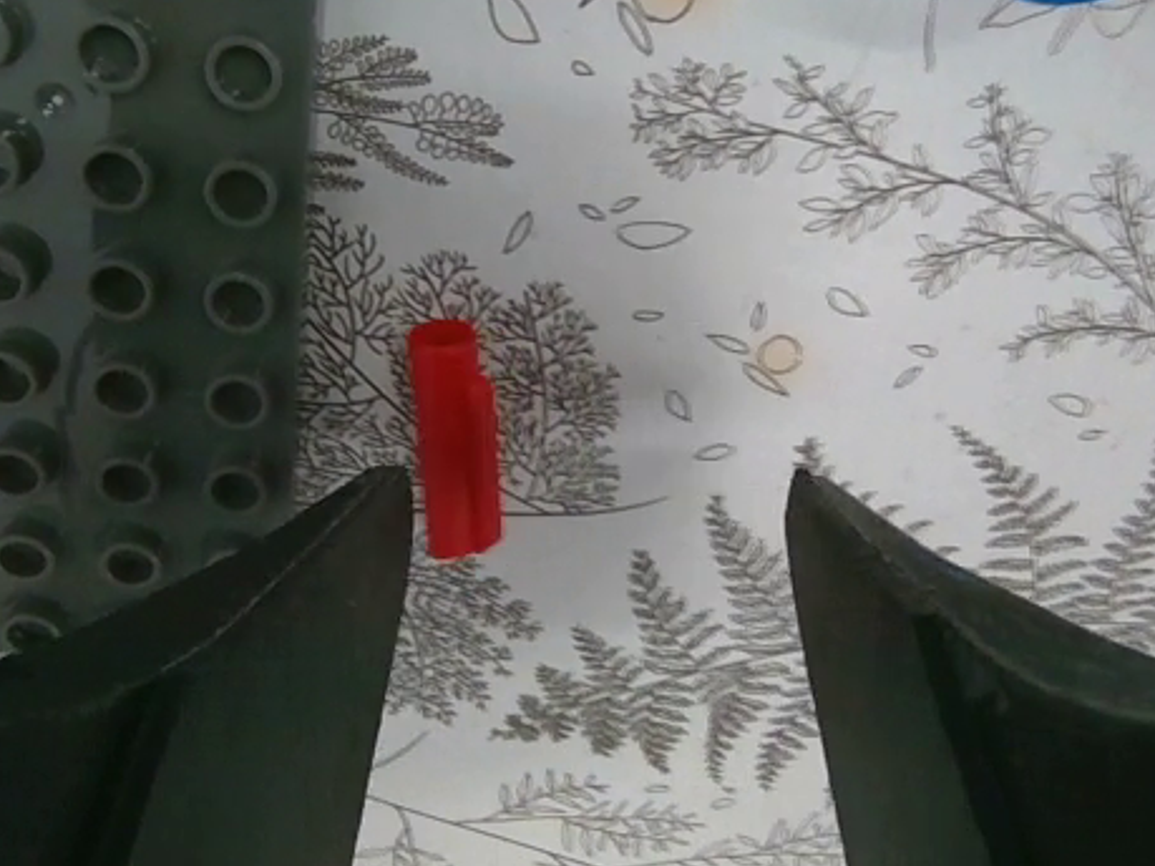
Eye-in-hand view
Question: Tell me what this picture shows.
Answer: A small red plastic piece lies on a white surface printed with plant drawings, between two dark gripper fingers and beside a dark green-grey studded plate.

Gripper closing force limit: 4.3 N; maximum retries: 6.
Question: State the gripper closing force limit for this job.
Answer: The gripper closing force limit is 4.3 N.

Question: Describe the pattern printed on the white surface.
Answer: It has dark line drawings of ferns, leafy branches and scattered loose leaves.

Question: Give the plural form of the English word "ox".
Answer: The plural of "ox" is "oxen".

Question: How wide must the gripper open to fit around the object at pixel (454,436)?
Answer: ~1.3 centimetres.

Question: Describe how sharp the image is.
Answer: Slightly soft and grainy.

